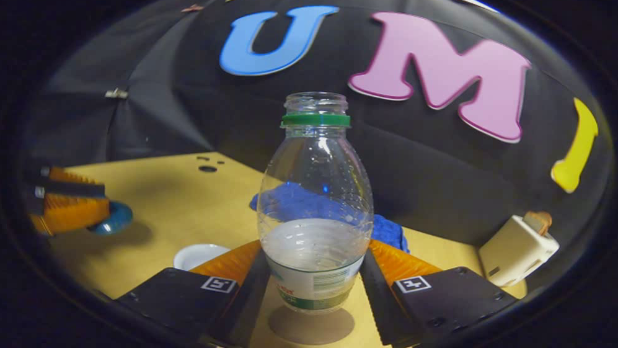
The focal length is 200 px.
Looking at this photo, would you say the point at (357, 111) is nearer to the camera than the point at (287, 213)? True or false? False.
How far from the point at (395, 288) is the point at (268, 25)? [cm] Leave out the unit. 58.6
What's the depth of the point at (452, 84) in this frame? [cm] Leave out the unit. 28.2
